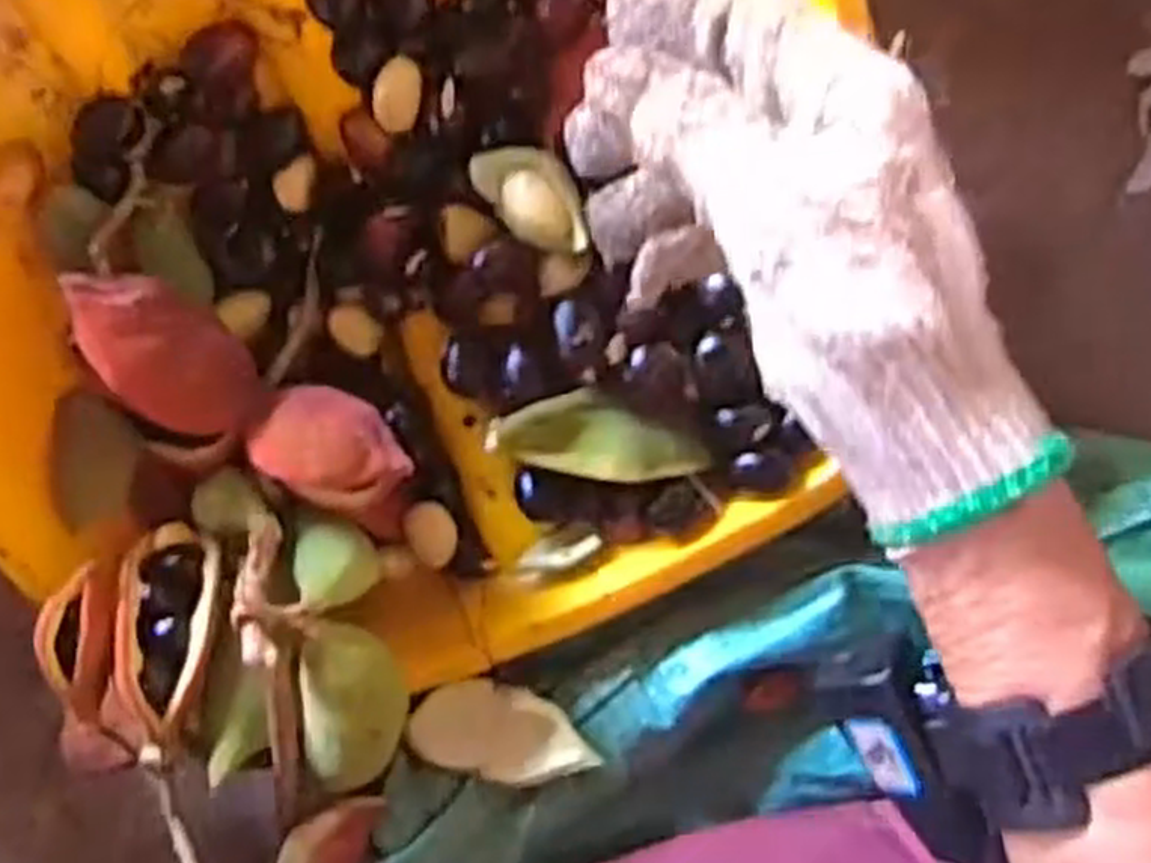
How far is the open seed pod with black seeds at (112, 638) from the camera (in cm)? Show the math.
Edges: (137, 538), (137, 763)
True size ≈ 8.6 cm
Size in pixels = 763 − 538 = 225 px
Focal length ≈ 1140 px
Distance = focal length × true size / size in pixels = 1140 × 8.6 / 225 = 43.6 cm
